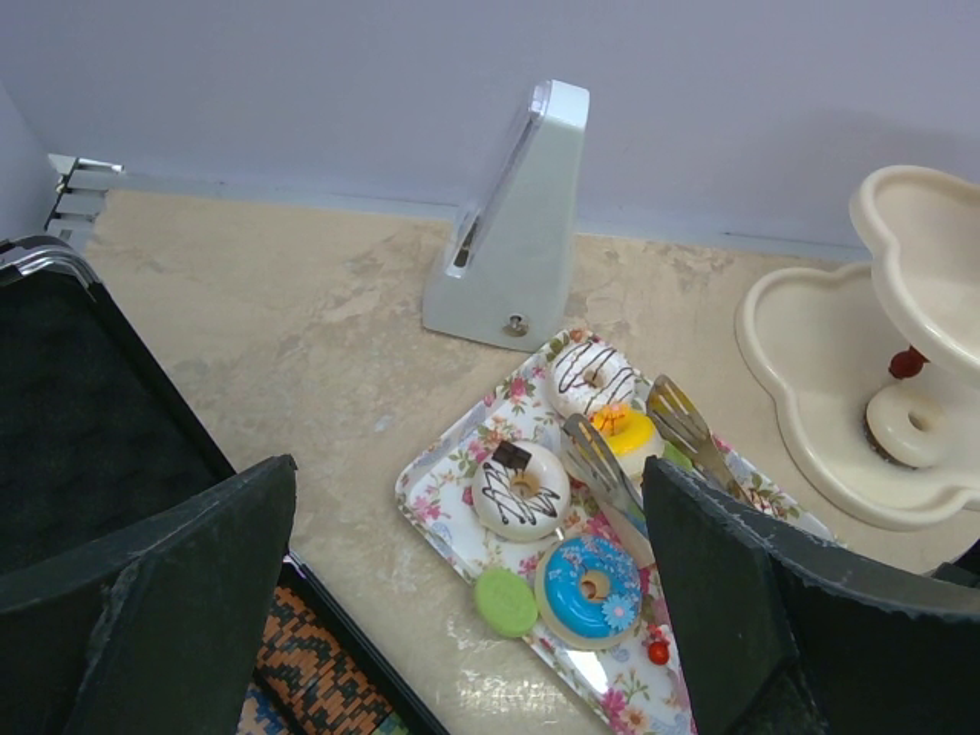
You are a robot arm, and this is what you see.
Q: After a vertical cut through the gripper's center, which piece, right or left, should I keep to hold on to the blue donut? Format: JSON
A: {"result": "right"}
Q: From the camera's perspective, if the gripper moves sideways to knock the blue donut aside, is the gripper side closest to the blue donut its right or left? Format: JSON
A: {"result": "right"}
